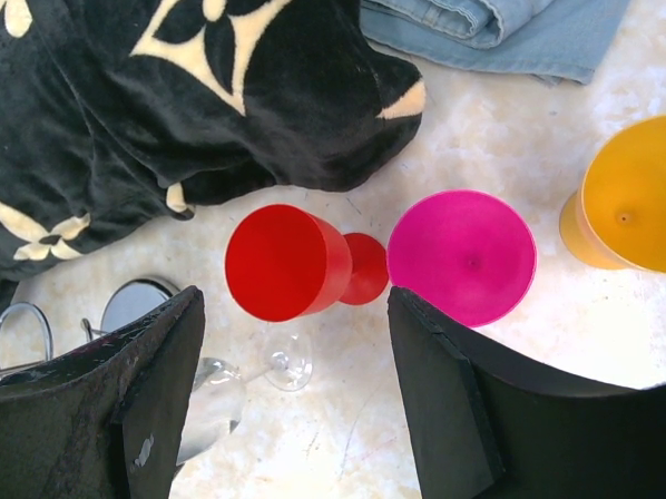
The pink bowl at 461,248 lies to the gripper's right.
To be level with the blue cloth at 544,20, the gripper must still advance 31cm.
To center on the blue cloth at 544,20, the arm must translate right.
Depth-wise, along the approach, the pink bowl at 461,248 lies in front of the fingers by 8cm.
